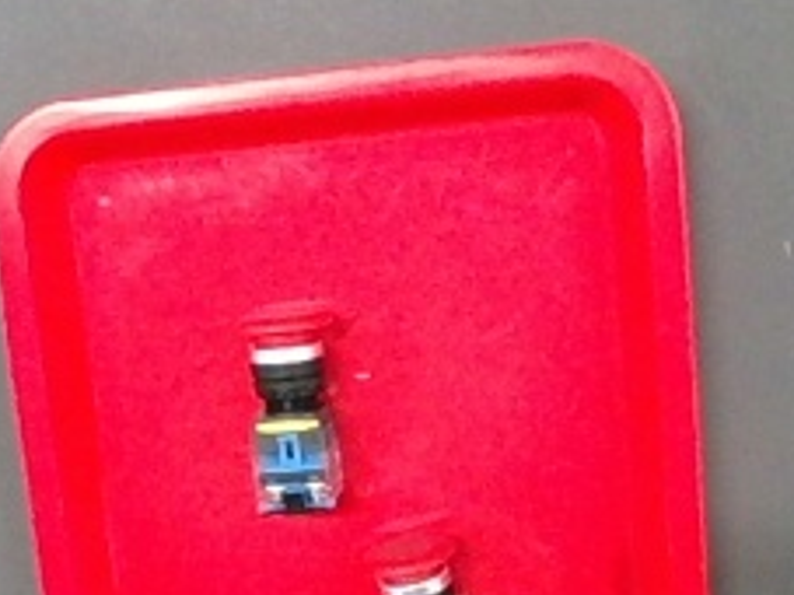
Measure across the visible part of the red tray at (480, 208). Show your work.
Actual size ≈ 26.3 cm
Edges: (33, 498), (696, 457)
Size in pixels = √((696 − 33)² + (498 − 457)²) = 664 px
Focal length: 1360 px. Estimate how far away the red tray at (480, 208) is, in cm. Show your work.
Depth = focal length × actual size / size in pixels = 1360 × 26.3 / 664 = 53.9 cm
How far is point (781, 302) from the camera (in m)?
0.525
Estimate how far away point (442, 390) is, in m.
0.545
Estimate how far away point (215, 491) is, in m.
0.564
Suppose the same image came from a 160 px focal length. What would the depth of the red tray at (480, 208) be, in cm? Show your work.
Depth = focal length × actual size / size in pixels = 160 × 26.3 / 664 = 6.3 cm
